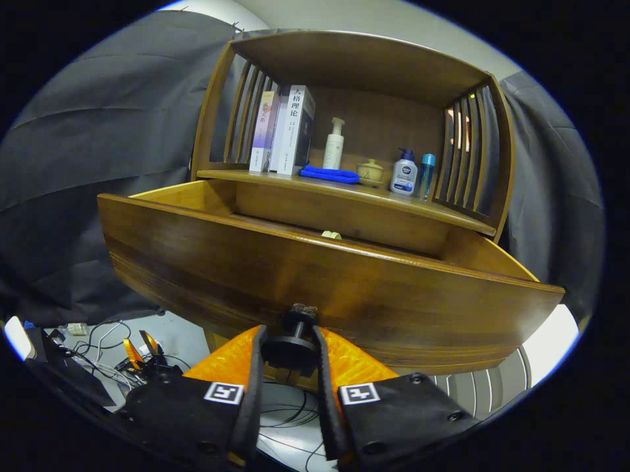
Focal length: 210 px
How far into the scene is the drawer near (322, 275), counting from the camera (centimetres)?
I'd say 12.6 cm.
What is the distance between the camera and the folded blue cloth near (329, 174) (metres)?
I'd say 0.466 m.
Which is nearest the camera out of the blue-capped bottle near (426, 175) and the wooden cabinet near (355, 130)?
The blue-capped bottle is nearer.
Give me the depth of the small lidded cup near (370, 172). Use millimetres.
Somewhere near 509 mm.
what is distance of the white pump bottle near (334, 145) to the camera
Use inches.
It's roughly 19.5 in from the lens.
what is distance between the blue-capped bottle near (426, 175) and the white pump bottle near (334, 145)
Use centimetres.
Straight line: 25.4 cm.
